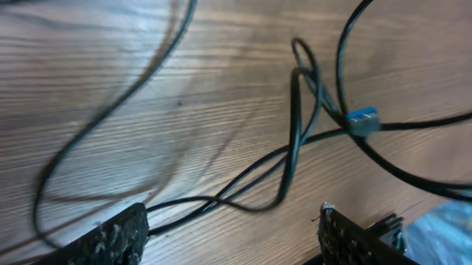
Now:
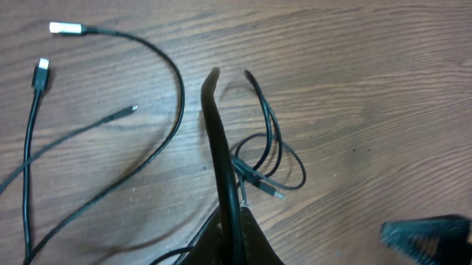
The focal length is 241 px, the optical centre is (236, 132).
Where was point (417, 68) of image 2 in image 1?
[436, 16]
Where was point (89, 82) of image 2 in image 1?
out of view
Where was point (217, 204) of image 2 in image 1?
[192, 150]
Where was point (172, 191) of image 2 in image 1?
[132, 129]
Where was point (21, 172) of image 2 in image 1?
out of view
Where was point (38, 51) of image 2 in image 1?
out of view
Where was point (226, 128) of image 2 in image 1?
[215, 51]
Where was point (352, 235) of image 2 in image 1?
[326, 189]
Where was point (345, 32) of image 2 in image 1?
out of view
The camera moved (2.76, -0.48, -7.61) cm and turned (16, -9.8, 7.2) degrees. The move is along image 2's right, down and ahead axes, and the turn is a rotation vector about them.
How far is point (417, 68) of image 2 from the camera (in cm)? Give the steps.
Match in image 1: (436, 16)
Lens distortion: small
Corrected for the turn = (436, 16) rotated by (-16, 9.8, -7.2) degrees = (474, 52)
Parallax in x = 474 - 417 = 57 px
Pixels from centre = 474 - 236 = 238 px
Depth = (focal length * move right - pixels from centre * move ahead) / parallax = (241 * 2.76 - 238 * (-7.61)) / 57 = (665.16 - (-1811.18)) / 57 = 2476.34 / 57 = 43.4 cm
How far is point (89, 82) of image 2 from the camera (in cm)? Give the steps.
Match in image 1: out of view, so can't triangulate
Depth by eye: about 26.7 cm
